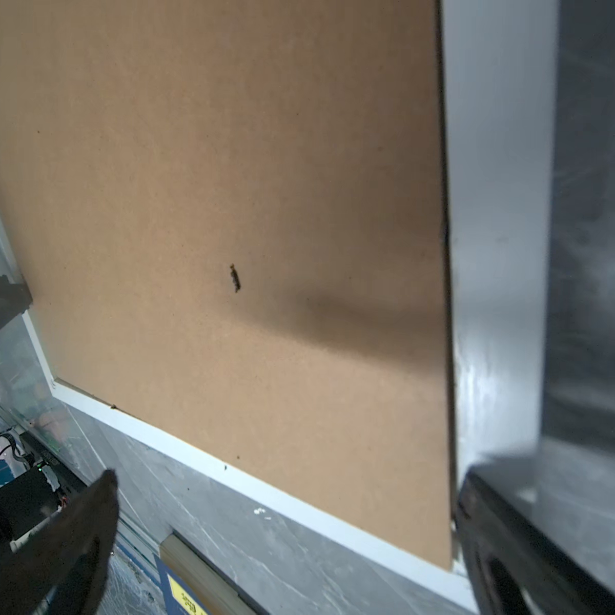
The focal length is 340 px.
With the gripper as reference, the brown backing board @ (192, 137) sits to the left.
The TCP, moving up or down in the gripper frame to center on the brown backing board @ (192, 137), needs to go 0.081 m up.
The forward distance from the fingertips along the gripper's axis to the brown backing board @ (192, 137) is 0.064 m.
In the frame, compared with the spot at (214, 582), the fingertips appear higher.
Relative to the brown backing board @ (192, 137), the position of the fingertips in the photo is lower.
